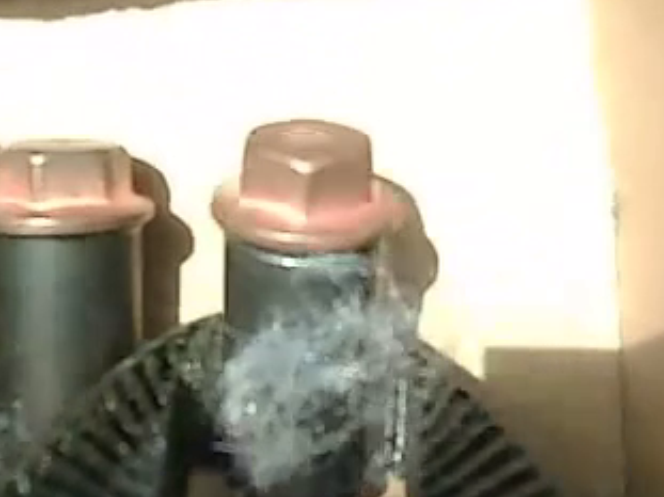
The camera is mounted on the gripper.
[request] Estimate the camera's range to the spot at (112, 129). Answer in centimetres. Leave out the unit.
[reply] 12.5
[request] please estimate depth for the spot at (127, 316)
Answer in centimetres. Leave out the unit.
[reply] 11.5
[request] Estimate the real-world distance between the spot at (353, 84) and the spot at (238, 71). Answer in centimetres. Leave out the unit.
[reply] 1.5
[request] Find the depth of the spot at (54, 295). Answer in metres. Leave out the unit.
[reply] 0.111
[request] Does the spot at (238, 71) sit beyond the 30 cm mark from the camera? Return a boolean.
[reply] False
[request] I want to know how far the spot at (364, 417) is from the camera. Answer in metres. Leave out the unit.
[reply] 0.109
